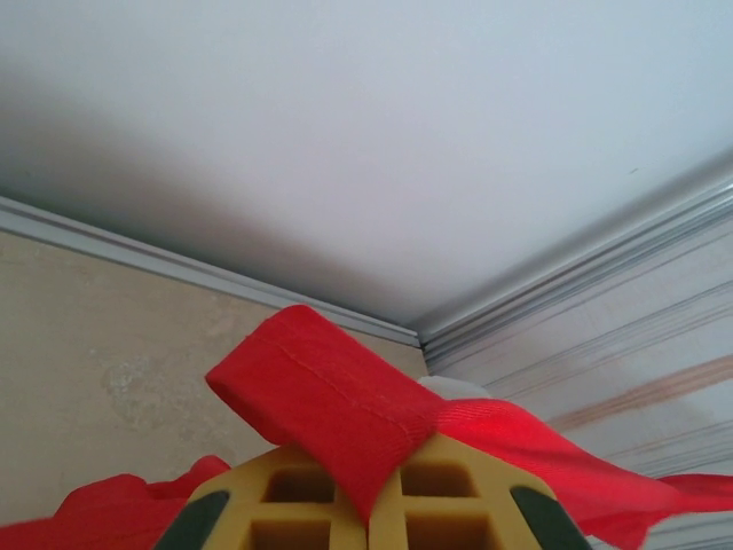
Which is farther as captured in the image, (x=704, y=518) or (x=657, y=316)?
(x=657, y=316)

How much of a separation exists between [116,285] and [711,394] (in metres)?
0.88

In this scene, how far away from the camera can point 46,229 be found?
492 millimetres

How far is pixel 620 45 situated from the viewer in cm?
54.2

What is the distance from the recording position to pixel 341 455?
2.45 inches

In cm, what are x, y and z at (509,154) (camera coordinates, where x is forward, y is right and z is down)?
(66.4, 22.0, -17.6)

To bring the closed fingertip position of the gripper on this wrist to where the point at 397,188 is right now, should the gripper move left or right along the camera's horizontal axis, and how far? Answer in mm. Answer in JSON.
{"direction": "right", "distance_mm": 54}

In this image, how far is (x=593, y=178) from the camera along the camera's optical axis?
75.7 cm

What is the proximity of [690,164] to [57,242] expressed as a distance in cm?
97.1

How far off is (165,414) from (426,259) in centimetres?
54.0

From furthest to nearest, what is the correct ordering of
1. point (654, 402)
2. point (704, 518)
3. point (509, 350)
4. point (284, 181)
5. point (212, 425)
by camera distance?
1. point (509, 350)
2. point (654, 402)
3. point (704, 518)
4. point (284, 181)
5. point (212, 425)

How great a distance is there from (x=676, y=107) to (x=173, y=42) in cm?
68.4

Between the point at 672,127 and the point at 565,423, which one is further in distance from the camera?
the point at 565,423

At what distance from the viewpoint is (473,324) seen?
3.253 ft

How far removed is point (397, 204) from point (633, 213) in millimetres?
485

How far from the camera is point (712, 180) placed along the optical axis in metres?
0.78

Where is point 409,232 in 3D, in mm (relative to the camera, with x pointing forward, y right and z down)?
(778, 83, -70)

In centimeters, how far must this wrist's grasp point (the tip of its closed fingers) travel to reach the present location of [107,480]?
33.4

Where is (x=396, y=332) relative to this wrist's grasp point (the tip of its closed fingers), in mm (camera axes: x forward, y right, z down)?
(881, 75, 98)

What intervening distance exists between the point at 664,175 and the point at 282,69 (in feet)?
2.31

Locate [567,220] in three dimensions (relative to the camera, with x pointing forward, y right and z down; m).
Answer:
(0.854, 0.395, -0.099)

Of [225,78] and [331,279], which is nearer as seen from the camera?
[225,78]

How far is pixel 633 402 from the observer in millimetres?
767

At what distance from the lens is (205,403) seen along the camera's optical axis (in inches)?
20.79

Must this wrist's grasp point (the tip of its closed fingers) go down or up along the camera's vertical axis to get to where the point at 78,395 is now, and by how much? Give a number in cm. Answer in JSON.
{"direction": "down", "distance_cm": 8.6}

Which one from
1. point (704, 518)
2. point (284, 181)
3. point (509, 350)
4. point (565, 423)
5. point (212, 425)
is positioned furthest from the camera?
point (509, 350)

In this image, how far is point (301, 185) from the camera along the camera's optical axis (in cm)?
63.1
